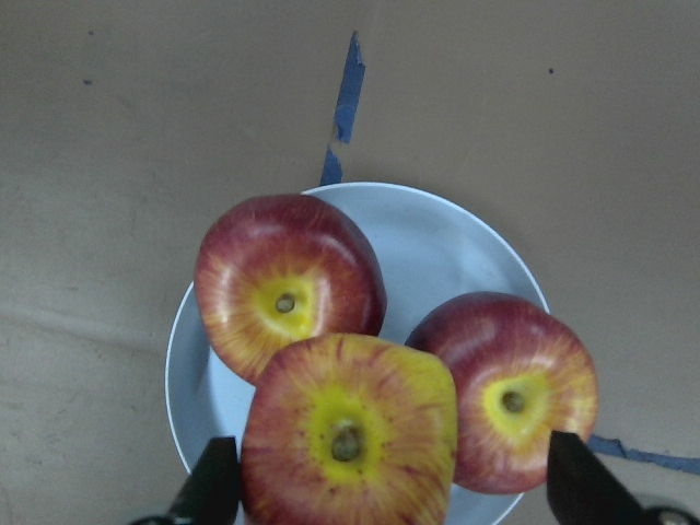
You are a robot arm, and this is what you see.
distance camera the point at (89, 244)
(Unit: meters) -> Somewhere near 0.250 meters.
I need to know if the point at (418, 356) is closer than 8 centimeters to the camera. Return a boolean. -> false
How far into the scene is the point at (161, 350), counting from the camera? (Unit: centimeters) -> About 25.2 centimeters from the camera.
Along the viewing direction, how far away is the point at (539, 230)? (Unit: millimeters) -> 249 millimeters, roughly.
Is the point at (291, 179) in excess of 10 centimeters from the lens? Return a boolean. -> true
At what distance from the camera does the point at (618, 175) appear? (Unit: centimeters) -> 24.7 centimeters, roughly.
